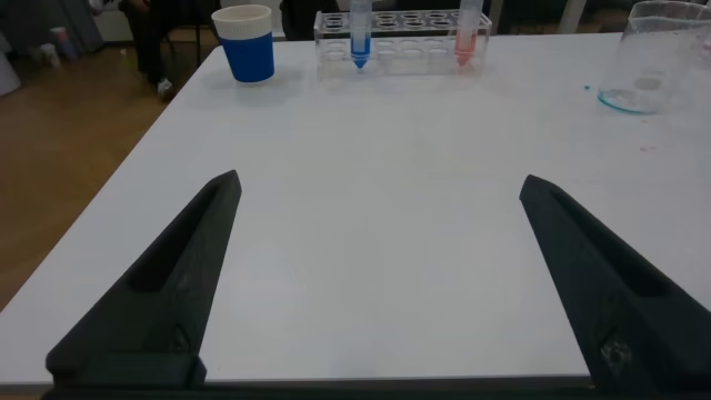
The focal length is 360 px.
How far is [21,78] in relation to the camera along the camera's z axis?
93.13 inches

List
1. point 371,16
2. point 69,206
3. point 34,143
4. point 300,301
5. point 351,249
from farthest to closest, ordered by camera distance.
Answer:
point 34,143, point 69,206, point 371,16, point 351,249, point 300,301

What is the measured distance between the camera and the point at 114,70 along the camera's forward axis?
2417mm

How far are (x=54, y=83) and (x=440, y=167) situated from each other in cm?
285.9

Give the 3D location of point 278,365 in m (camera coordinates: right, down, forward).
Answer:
(-0.044, 0.102, 0.221)

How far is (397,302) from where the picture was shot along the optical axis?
9.84 inches

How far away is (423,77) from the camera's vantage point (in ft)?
1.681

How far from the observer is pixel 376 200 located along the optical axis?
32.6 centimetres

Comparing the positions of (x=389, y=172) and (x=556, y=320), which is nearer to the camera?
(x=556, y=320)

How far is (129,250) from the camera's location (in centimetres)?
29.3

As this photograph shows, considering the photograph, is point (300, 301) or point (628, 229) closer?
point (300, 301)

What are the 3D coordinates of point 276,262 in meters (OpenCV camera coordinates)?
(-0.057, 0.049, 0.279)

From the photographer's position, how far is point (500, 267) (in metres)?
0.269

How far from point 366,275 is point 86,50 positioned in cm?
334.5

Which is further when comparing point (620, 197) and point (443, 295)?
point (620, 197)

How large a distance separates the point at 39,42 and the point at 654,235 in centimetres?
359.2

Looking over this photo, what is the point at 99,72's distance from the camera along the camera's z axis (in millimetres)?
2392

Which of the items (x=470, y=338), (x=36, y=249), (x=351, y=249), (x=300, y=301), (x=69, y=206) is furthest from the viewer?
(x=69, y=206)

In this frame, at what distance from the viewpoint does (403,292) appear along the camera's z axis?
0.256 m

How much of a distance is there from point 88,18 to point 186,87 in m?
2.972

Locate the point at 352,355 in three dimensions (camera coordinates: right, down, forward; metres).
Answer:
(0.002, 0.098, 0.224)

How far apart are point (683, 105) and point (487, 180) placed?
31.1cm

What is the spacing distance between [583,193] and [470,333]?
0.190 metres
